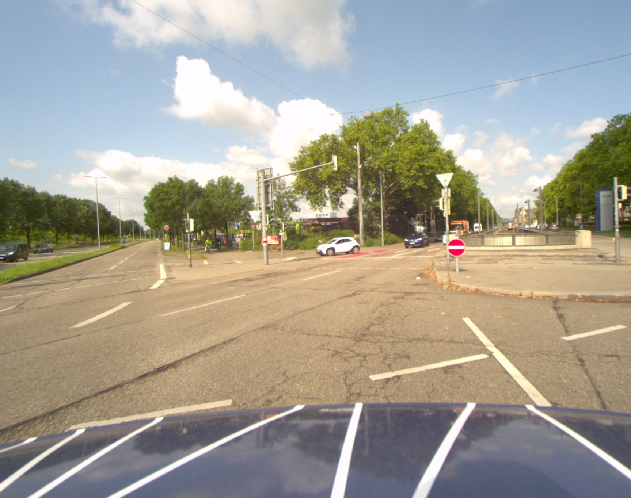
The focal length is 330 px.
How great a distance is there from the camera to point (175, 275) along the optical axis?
758 inches

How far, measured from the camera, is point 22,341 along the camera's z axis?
24.4 ft

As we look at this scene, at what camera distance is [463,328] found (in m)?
6.23

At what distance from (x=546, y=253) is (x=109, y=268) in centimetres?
2752

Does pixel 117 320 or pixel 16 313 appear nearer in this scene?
pixel 117 320

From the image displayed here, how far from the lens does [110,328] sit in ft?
26.2

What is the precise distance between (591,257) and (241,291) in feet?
53.5

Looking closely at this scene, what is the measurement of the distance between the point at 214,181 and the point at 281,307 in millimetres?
39791

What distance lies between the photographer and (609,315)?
19.1 feet

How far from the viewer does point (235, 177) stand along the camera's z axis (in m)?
45.7

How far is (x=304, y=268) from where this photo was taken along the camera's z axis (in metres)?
18.7

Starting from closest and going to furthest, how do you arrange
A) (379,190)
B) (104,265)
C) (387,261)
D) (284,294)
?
1. (284,294)
2. (387,261)
3. (104,265)
4. (379,190)

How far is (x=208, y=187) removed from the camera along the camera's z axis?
44.6m

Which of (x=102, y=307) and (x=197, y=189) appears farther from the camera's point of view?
(x=197, y=189)

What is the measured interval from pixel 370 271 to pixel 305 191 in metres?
28.6

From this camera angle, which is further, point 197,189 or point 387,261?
point 197,189

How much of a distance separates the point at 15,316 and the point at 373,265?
44.2ft

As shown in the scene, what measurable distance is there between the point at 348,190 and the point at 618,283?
3539 centimetres

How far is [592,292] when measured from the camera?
302 inches

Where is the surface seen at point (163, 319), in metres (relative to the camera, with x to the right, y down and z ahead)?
(-3.44, 1.64, 8.39)

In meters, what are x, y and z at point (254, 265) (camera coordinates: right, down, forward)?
(-3.80, 1.07, 22.62)

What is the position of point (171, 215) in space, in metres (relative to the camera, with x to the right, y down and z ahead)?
(-17.87, -4.28, 45.14)

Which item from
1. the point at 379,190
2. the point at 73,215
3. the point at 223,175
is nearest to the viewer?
the point at 379,190
